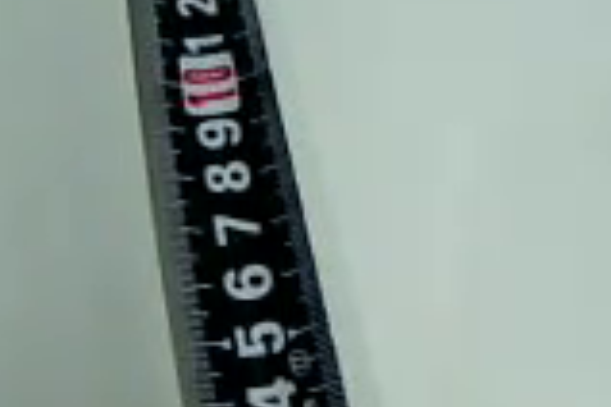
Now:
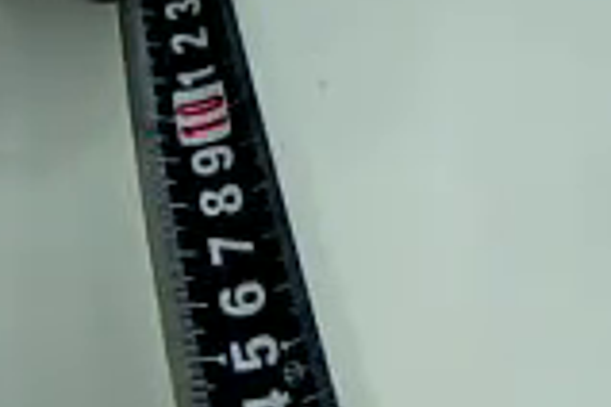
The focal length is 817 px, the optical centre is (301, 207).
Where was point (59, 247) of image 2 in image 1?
[54, 1]
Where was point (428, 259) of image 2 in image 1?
[377, 2]
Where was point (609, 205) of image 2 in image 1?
out of view
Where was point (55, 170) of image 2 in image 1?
out of view
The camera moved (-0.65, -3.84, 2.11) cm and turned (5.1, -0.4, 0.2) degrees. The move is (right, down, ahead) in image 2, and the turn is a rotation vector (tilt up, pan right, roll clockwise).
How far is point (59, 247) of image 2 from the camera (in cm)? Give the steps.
In image 1: (54, 1)
Lens distortion: too large to triangulate
Depth by eye ≈ 15.7 cm
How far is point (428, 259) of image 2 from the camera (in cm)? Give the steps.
In image 1: (377, 2)
Lens distortion: small
Corrected for the turn = (377, 2) rotated by (-5.1, 0.4, -0.2) degrees = (381, 77)
Parallax in y = 77 - 259 = -182 px
Pixels from centre = 77 - 207 = -130 px
Depth = (focal length · move down - pixels from centre · move ahead) / parallax = (817 · (-3.84) - (-130) · 2.11) / (-182) = (-3137.28 - (-274.3)) / (-182) = -2862.98 / (-182) = 15.7 cm
